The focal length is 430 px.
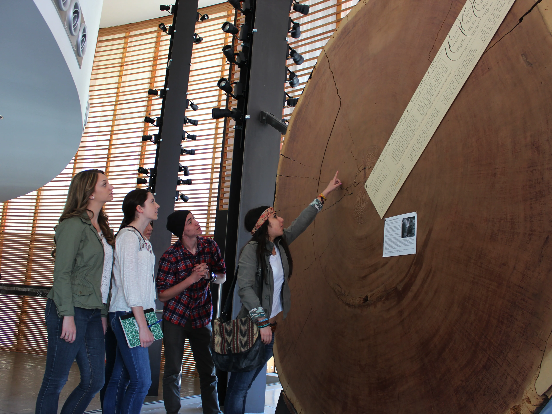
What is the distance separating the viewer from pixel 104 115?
8.01 m

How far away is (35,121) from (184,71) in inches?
79.9

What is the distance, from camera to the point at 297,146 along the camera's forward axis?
1.72 meters

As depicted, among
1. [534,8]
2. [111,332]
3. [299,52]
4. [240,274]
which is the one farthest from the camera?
[299,52]

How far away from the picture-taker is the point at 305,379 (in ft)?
4.33

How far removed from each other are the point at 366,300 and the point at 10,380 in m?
4.47

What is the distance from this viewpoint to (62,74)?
2787mm

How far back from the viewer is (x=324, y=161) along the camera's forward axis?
150 centimetres

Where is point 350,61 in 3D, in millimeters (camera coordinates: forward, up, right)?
(1395, 472, 243)

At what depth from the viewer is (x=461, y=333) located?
77cm

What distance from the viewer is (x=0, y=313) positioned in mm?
7713

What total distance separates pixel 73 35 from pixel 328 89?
1.91 meters

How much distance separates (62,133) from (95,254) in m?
2.62

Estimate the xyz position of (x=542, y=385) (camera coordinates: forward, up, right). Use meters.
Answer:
(0.61, -0.25, 0.38)

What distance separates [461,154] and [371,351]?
502 millimetres

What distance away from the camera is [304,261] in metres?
1.59

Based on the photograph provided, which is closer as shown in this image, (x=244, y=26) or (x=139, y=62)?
(x=244, y=26)

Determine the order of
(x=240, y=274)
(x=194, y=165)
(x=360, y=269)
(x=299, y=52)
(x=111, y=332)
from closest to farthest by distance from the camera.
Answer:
(x=360, y=269)
(x=240, y=274)
(x=111, y=332)
(x=299, y=52)
(x=194, y=165)

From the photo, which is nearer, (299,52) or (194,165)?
(299,52)

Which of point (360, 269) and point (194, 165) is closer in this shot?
point (360, 269)

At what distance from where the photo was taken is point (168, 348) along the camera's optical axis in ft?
8.35

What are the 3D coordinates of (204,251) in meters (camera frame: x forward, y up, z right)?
(2.75, -0.29, -0.46)

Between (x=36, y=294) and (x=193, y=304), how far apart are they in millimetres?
2829
